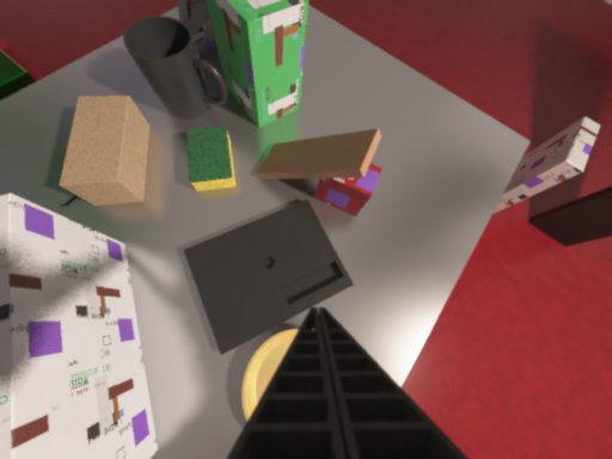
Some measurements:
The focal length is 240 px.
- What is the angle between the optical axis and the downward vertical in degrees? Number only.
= 20
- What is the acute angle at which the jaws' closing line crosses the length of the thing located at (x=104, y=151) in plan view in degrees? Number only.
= 82
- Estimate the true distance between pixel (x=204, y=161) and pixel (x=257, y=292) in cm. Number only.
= 19.1
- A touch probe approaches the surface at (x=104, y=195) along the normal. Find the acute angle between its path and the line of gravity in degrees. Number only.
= 90
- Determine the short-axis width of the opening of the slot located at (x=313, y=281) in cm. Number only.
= 2.3
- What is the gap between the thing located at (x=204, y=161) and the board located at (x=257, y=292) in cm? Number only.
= 6.7
